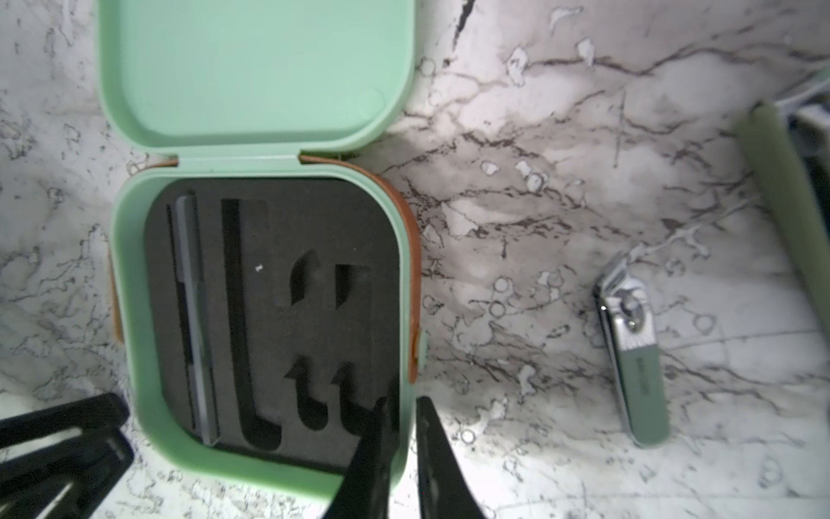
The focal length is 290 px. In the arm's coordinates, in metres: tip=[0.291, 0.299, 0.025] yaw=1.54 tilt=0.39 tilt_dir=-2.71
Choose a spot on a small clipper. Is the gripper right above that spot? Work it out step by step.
Small clipper: pixel (624, 305)
Going straight down, the gripper lands at: (407, 418)
Offset right in the picture ≈ 0.062 m
Offset up in the picture ≈ 0.039 m
Picture right, in the arm's axes = (cos(yaw), sin(yaw)) = (cos(1.54), sin(1.54)) = (0.031, 1.000)
Picture up, in the arm's axes = (-sin(yaw), cos(yaw)) = (-1.000, 0.031)
Move = offset right × picture right + offset up × picture up = 0.062 × (0.031, 1.000) + 0.039 × (-1.000, 0.031) = (-0.037, 0.063) m
New position = tip + move = (0.291, 0.299) + (-0.037, 0.063) = (0.254, 0.362) m
Distance to move = √((-0.037)² + 0.063²) = 0.073 m
Lined up (within 0.02 m)? 0.073 ≥ 0.02, so no
